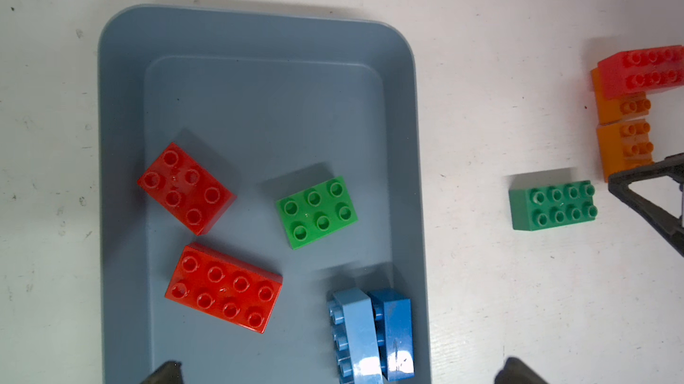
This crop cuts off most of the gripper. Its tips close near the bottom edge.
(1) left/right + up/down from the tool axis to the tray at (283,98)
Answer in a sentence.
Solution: Move 4.3cm to the left and 4.2cm up to align with the tray.
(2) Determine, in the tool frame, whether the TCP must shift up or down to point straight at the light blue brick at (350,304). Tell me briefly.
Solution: You'd move down.
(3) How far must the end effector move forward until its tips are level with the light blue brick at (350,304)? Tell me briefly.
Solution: About 8.8cm, forward only.
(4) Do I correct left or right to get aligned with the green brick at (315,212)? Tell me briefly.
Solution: Left, as far as I can tell.
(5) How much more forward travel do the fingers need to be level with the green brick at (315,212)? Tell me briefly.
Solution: The green brick at (315,212) is 12.0cm ahead.
